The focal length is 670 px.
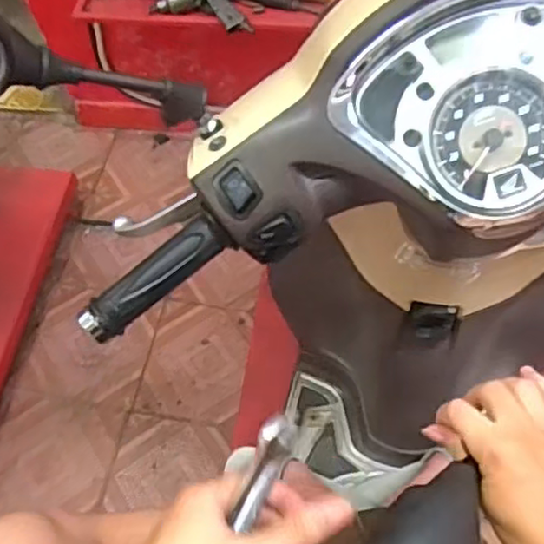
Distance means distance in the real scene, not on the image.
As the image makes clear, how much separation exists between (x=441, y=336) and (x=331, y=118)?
1.545 feet

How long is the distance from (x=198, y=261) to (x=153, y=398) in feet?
3.83

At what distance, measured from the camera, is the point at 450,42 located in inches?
18.11

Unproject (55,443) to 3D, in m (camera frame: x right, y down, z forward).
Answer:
(-0.519, 0.411, 1.605)

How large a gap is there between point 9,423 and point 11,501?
0.18 meters

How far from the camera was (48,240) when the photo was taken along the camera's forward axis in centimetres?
172.8

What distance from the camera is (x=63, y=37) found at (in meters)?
1.73

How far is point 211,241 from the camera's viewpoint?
0.50m

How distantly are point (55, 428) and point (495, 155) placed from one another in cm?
141.7

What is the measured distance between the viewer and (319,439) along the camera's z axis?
1.08 meters

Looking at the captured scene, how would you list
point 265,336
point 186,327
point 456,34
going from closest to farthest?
point 456,34, point 265,336, point 186,327

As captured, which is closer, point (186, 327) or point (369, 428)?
point (369, 428)

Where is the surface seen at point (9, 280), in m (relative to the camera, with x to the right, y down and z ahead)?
(-0.637, 0.021, 1.634)

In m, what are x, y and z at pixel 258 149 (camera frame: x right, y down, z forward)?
(-0.009, -0.086, 0.472)

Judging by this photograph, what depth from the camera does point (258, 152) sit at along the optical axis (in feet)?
1.55

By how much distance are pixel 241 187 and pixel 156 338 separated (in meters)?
1.24

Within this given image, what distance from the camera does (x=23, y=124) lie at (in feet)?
6.77

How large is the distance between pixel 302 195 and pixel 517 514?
25.3cm

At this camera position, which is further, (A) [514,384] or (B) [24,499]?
(B) [24,499]

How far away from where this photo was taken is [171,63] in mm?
1806

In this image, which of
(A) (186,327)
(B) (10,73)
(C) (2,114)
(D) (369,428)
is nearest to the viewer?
(B) (10,73)

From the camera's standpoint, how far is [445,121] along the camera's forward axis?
47.1 cm
